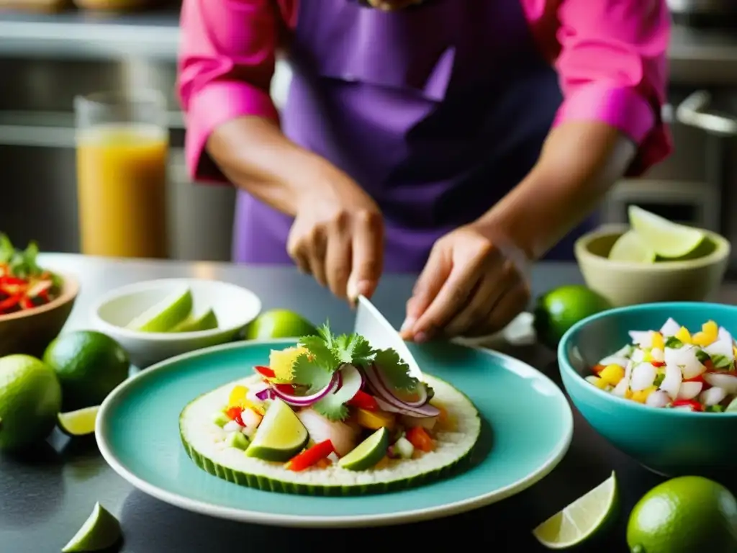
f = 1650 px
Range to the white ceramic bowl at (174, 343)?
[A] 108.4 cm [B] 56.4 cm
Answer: [A] 108.4 cm
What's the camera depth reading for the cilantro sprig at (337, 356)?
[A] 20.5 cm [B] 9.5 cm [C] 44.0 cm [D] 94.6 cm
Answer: [D] 94.6 cm
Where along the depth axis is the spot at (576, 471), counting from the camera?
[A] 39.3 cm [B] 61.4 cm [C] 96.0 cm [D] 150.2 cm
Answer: [C] 96.0 cm
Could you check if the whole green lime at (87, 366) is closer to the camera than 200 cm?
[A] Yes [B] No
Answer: [A] Yes
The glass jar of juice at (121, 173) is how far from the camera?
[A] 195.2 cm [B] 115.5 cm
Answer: [A] 195.2 cm
